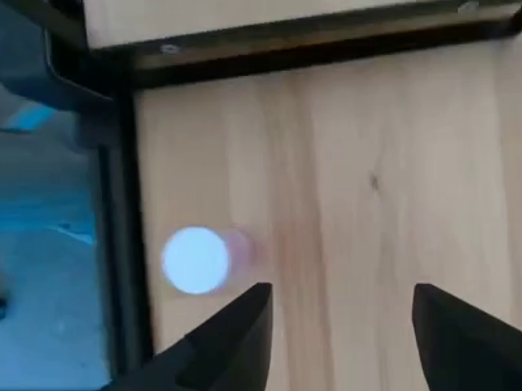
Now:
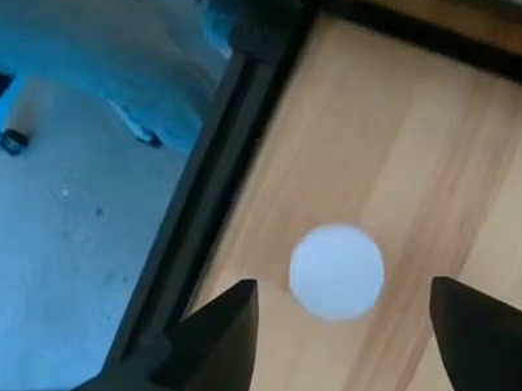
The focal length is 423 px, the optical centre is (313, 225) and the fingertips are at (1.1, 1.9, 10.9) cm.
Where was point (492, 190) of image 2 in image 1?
[310, 149]
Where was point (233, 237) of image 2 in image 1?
[156, 275]
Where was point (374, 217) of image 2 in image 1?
[243, 215]
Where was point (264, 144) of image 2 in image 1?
[144, 202]
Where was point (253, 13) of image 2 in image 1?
[80, 115]
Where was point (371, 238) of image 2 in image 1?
[248, 230]
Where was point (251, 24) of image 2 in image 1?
[88, 126]
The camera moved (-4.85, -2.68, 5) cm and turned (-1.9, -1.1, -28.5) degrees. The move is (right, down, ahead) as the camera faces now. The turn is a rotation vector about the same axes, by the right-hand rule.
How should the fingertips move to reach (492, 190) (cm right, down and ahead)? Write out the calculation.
Match in image 1: (310, 149)
Lens distortion: small
Corrected for the turn = (310, 149) rotated by (1.9, 1.1, 28.5) degrees = (358, 145)
Disparity in x = 358 − 492 = -134 px
Pixels from centre = 358 − 313 = 45 px
Depth = (focal length × move right − pixels from centre × move ahead) ÷ disparity = (423 × (-4.85) − 45 × 5) ÷ (-134) = (-2051.55 − 225) ÷ (-134) = -2276.55 ÷ (-134) = 17.0 cm
Right of the camera = (x − centre x) × depth ÷ focal length = (492 − 313) × 17.0 ÷ 423 = 7.2 cm
Down from the camera = (y − centre y) × depth ÷ focal length = (190 − 225) × 17.0 ÷ 423 = -1.4 cm
From the fingertips = (right, down, depth) − fingertips = (7.2, -1.4, 17.0) − (1.1, 1.9, 10.9) = (6.1, -3.3, 6.1) cm
Between the fingers? no
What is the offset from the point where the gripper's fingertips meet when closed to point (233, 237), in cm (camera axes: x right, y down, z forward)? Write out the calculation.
Match in image 1: (156, 275)
Lens distortion: small
Corrected for the turn = (156, 275) rotated by (1.9, 1.1, 28.5) degrees = (164, 183)
Disparity in x = 164 − 233 = -69 px
Pixels from centre = 164 − 313 = -149 px
Depth = (focal length × move right − pixels from centre × move ahead) ÷ disparity = (423 × (-4.85) − (-149) × 5) ÷ (-69) = (-2051.55 − (-745)) ÷ (-69) = -1306.55 ÷ (-69) = 18.9 cm
Right of the camera = (x − centre x) × depth ÷ focal length = (233 − 313) × 18.9 ÷ 423 = -3.6 cm
Down from the camera = (y − centre y) × depth ÷ focal length = (237 − 225) × 18.9 ÷ 423 = 0.5 cm
From the fingertips = (right, down, depth) − fingertips = (-3.6, 0.5, 18.9) − (1.1, 1.9, 10.9) = (-4.7, -1.4, 8.0) cm
Between the fingers? no
